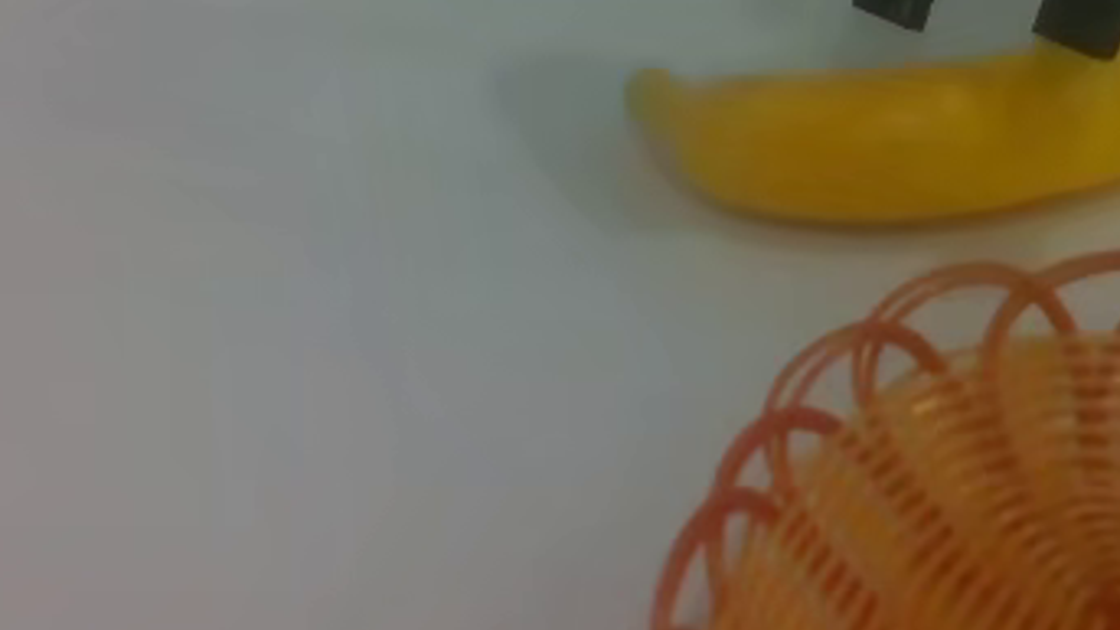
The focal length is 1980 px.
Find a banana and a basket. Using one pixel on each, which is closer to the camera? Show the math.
Banana: pixel (984, 135), depth ≈ 46.1 cm
Basket: pixel (1115, 540), depth ≈ 33.9 cm
Compare the depths: 33.9 < 46.1
Answer: basket
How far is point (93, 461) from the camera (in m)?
0.399
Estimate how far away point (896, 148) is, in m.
0.457
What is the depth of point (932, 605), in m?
0.322
